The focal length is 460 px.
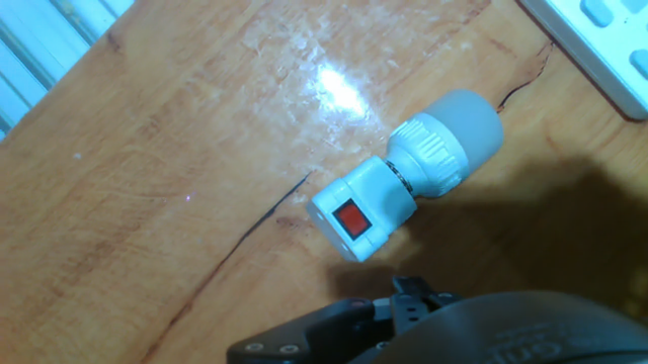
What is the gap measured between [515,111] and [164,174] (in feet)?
0.79

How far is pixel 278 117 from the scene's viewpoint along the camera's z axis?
0.31 metres

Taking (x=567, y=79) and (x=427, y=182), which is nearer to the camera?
(x=427, y=182)

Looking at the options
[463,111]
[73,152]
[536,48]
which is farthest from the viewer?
[73,152]

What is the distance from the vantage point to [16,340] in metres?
0.34

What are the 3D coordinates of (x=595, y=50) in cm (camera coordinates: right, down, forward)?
(15.3, -7.7, 26.5)

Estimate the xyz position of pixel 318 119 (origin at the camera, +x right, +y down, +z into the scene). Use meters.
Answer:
(-0.008, -0.043, 0.308)

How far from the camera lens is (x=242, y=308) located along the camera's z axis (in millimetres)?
327

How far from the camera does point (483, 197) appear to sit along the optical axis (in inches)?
12.10

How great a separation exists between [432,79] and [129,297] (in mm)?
262

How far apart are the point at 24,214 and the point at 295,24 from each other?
234mm

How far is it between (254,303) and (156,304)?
7.1cm

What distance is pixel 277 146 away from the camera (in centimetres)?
31.2

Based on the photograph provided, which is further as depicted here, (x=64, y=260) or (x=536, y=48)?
(x=64, y=260)

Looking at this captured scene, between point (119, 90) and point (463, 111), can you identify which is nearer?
point (463, 111)

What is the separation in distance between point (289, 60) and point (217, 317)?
188mm

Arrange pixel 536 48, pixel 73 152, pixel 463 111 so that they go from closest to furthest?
pixel 463 111
pixel 536 48
pixel 73 152

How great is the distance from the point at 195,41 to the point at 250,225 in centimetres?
13.0

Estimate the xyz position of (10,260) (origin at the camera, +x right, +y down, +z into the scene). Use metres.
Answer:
(-0.233, 0.056, 0.333)

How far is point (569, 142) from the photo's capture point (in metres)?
0.30

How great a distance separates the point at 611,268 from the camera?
0.31 metres

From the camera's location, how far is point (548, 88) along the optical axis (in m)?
0.30

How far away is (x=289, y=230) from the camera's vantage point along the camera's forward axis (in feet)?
1.04
